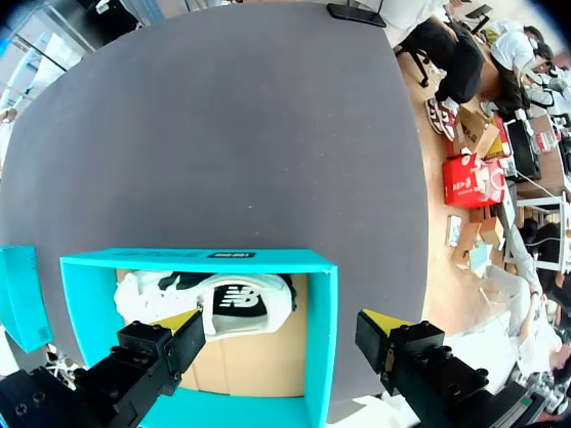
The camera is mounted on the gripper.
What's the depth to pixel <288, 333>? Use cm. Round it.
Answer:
The distance between the camera and pixel <288, 333> comes out to 32 cm.
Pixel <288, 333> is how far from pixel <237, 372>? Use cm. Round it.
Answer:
From pixel <237, 372> to pixel <288, 333> it is 13 cm.
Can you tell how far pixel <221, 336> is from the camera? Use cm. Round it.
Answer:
The distance between the camera and pixel <221, 336> comes out to 23 cm.
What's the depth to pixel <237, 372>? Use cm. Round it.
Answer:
The camera sees pixel <237, 372> at a depth of 31 cm.
